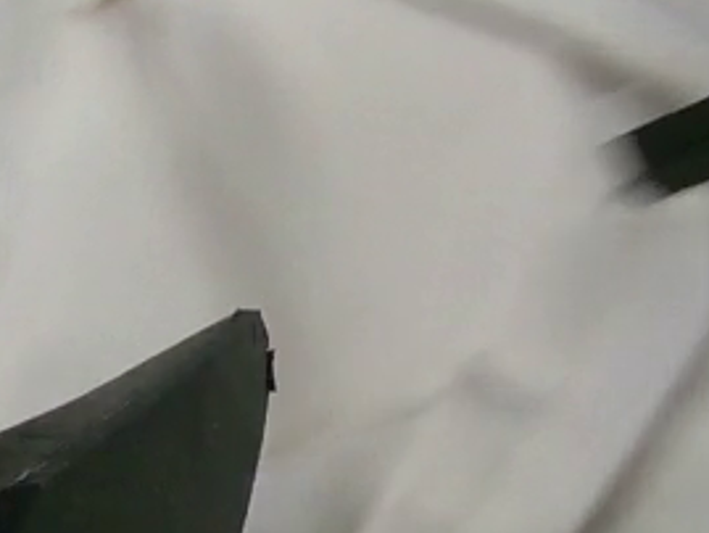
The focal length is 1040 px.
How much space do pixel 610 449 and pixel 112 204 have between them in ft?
0.469

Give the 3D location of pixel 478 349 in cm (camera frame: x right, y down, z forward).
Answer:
(2.7, 1.8, 22.5)

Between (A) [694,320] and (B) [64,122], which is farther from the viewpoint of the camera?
(B) [64,122]

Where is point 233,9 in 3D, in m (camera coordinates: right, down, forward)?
(-0.029, -0.063, 0.259)

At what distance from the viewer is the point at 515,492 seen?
22.2 cm

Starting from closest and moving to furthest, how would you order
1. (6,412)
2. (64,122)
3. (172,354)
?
(172,354) < (64,122) < (6,412)

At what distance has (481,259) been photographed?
225 mm

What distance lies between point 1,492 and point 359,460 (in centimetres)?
16.3

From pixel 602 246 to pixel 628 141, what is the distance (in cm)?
2.1

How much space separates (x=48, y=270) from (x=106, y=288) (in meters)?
0.020

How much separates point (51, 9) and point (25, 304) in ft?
0.266

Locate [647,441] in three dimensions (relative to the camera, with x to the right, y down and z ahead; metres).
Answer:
(0.060, 0.036, 0.210)

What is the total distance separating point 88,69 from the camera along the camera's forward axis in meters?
0.274

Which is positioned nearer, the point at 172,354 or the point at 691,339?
the point at 172,354

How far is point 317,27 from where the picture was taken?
0.247 metres

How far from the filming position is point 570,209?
8.05 inches

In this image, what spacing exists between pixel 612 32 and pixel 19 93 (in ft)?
0.519

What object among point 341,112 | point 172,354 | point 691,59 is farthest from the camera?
point 341,112

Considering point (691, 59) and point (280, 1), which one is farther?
point (280, 1)

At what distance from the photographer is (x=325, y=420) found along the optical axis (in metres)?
0.256

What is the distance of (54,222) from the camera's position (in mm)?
290

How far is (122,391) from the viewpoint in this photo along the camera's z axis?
0.390 feet

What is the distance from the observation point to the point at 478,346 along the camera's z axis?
22.5 cm
